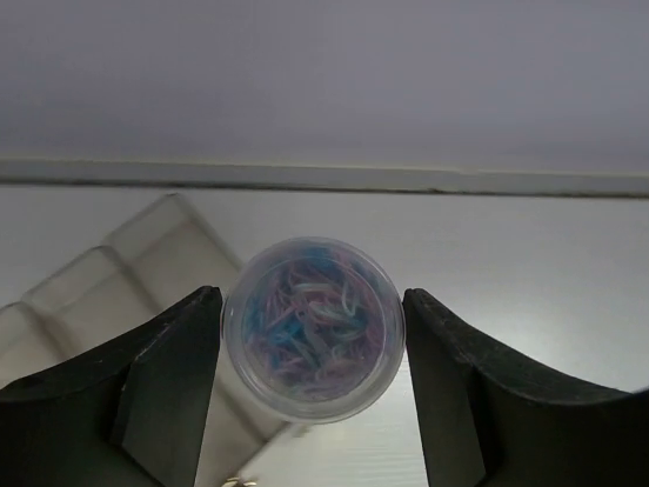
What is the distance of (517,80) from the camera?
1.319ft

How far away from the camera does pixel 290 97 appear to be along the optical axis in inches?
16.77

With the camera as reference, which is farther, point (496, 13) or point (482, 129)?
point (482, 129)

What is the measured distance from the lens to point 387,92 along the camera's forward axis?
16.53 inches

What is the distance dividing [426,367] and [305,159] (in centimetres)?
42.9

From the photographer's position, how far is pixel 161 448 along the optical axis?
0.10 meters

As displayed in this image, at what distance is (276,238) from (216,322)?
339 mm

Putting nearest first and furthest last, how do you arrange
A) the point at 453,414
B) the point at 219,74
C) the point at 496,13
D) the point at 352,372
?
the point at 453,414, the point at 352,372, the point at 496,13, the point at 219,74

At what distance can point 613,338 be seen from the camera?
458mm

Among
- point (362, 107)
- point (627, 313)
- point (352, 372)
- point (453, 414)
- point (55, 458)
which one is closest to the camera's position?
point (55, 458)

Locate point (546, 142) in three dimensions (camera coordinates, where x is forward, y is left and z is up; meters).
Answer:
(0.491, -0.239, 0.109)

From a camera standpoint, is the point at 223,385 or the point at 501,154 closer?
the point at 223,385

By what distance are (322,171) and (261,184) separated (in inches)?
2.77

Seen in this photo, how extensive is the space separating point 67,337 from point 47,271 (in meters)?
0.07

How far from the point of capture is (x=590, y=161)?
52.6cm

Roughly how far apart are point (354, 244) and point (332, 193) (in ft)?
0.21

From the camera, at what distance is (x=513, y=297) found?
0.47 m

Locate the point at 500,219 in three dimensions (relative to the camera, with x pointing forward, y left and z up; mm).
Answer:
(501, -193, 26)

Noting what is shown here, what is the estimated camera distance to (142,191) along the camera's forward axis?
0.49 metres

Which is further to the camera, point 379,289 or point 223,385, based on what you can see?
point 223,385

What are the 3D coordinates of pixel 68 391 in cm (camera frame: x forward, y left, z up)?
(6.8, 3.8, -2.2)

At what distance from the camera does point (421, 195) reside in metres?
0.51

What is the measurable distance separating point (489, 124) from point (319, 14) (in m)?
0.22
